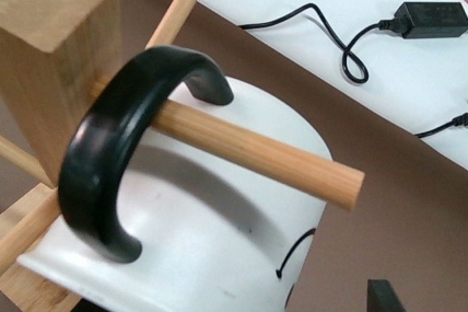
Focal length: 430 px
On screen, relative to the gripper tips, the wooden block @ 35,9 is higher.
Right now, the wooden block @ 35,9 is 12 cm from the gripper tips.
